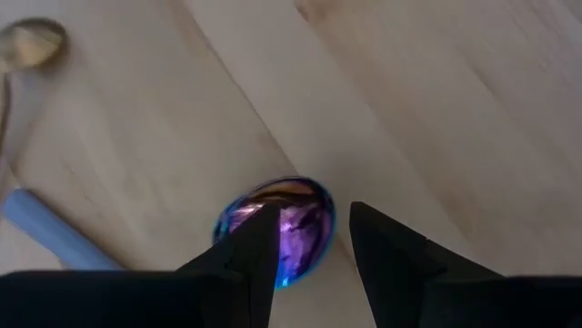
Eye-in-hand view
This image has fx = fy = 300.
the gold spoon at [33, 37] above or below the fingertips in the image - above
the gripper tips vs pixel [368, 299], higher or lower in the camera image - higher
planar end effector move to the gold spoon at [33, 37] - 0.158 meters to the left, 0.067 meters up
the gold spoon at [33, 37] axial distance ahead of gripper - 0.084 meters
